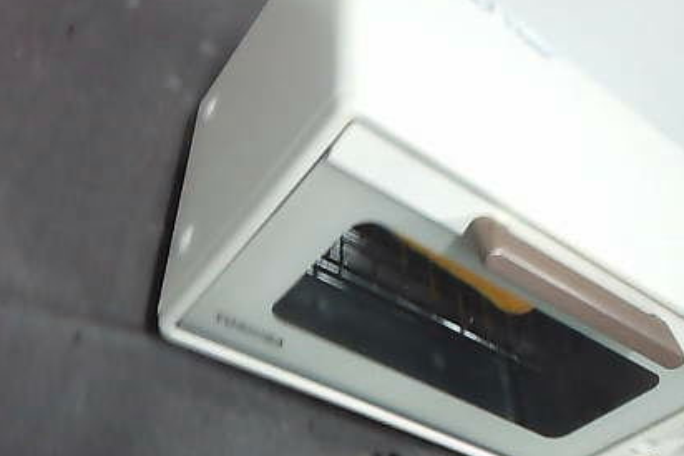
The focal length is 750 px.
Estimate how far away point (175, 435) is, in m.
0.394
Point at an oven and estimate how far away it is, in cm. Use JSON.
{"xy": [502, 128], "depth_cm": 36.2}
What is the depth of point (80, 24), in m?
0.525
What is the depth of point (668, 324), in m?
0.392
